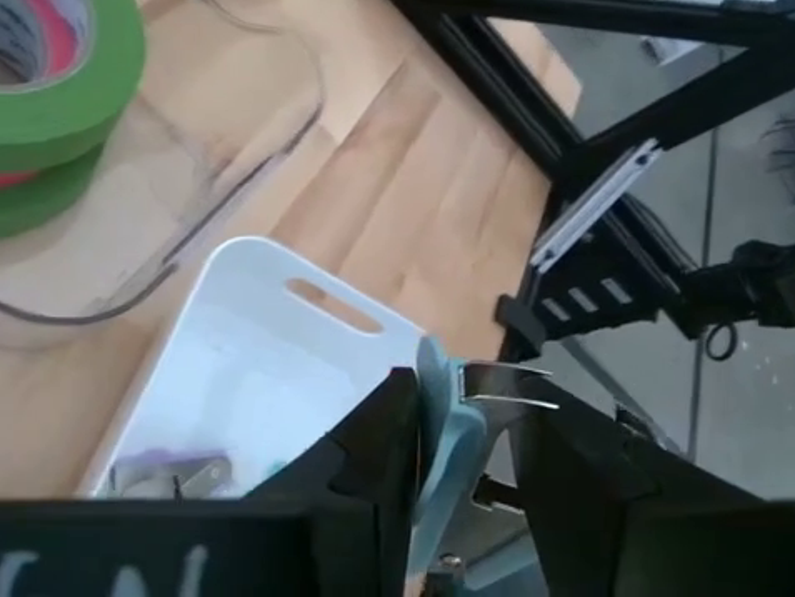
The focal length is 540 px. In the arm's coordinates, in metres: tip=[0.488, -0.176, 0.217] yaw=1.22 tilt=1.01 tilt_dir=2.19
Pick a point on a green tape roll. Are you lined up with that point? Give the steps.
Green tape roll: at (22, 127)
Spot straight below the gripper: (141, 479)
Offset right in the image ≈ -0.086 m
Offset up in the image ≈ 0.107 m
Image right, in the arm's axes = (cos(yaw), sin(yaw)) = (cos(1.22), sin(1.22)) = (0.344, 0.939)
Image up, in the arm's axes = (-sin(yaw), cos(yaw)) = (-0.939, 0.344)
Move = offset right × image right + offset up × image up = -0.086 × (0.344, 0.939) + 0.107 × (-0.939, 0.344) = (-0.130, -0.044) m
Goal = tip + move = (0.488, -0.176) + (-0.130, -0.044) = (0.358, -0.220) m
Distance to move = √((-0.130)² + (-0.044)²) = 0.137 m
Lined up (within 0.02 m)? 0.137 ≥ 0.02, so no
